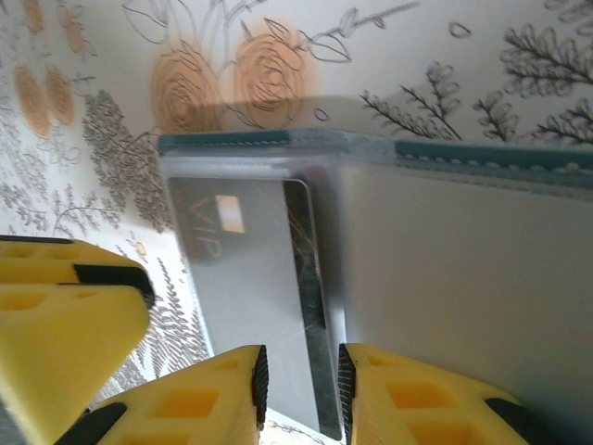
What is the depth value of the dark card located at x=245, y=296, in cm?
about 11.7 cm
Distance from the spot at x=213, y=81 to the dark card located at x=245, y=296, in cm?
about 7.0 cm
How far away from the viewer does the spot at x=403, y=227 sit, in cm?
about 7.9 cm
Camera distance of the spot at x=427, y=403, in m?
about 0.070 m
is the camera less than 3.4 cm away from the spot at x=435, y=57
nope
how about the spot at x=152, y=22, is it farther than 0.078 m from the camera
yep
